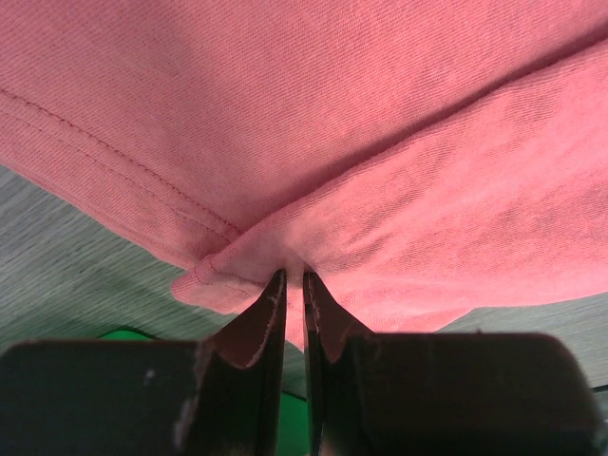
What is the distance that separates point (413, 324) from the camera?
0.187 m

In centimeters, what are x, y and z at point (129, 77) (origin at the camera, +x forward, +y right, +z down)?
(8.5, -4.0, -3.5)

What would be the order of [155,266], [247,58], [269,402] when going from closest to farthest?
[269,402] → [247,58] → [155,266]

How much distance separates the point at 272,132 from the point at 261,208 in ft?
0.094

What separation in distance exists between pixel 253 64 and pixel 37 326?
168 millimetres

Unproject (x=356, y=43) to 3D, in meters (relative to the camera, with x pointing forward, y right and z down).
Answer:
(0.083, 0.012, -0.042)

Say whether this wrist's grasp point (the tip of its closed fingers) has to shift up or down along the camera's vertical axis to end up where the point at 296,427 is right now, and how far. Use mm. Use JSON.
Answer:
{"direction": "down", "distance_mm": 107}

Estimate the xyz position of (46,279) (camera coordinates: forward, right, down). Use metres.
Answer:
(0.147, -0.103, 0.020)

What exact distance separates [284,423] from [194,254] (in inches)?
6.20

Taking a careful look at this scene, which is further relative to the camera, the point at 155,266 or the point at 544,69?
the point at 155,266

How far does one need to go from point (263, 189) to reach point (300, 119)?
0.087 feet

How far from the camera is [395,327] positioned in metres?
0.189

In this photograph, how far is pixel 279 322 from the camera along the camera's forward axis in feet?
0.331

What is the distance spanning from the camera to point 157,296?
162 mm

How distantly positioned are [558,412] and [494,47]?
82 millimetres

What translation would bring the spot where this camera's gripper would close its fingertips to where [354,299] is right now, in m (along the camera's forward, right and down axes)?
(0.018, 0.026, 0.013)

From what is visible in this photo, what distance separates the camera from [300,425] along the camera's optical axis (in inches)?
9.41

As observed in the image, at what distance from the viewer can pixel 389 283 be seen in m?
0.155

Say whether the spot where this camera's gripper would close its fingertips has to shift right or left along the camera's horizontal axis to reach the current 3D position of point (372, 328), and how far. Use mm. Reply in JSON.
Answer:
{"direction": "right", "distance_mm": 38}

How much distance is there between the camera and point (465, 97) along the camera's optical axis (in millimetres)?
94

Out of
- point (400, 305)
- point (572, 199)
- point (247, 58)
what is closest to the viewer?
point (247, 58)

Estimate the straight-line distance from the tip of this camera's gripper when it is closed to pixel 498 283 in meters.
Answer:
0.082

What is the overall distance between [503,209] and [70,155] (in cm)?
13.5

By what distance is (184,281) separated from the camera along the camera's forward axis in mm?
137

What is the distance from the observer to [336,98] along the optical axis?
0.304ft

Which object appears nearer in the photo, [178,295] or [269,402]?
[269,402]

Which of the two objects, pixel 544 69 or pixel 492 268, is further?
pixel 492 268
